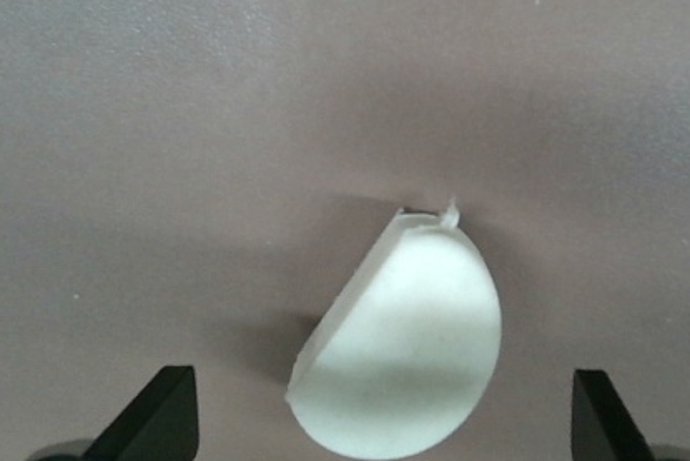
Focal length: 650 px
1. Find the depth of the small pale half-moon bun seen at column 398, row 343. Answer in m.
0.157 m
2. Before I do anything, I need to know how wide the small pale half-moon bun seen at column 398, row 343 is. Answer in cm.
4.4 cm
